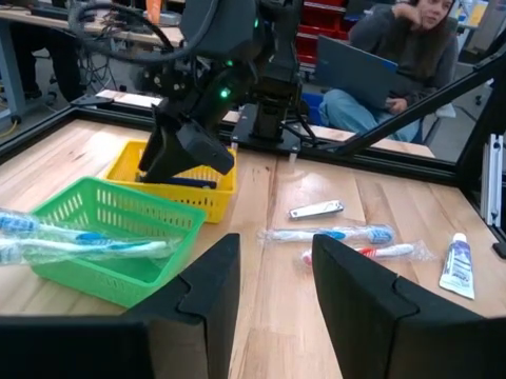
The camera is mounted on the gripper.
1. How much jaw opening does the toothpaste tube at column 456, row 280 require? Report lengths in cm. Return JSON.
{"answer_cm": 3.4}
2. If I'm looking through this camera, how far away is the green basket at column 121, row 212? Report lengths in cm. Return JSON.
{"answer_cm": 38.8}
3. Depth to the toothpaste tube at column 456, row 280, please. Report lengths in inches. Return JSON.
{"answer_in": 15.6}
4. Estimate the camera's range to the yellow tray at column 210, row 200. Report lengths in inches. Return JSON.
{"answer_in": 16.0}
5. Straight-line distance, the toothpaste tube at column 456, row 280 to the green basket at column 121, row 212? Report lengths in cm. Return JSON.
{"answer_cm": 39.6}
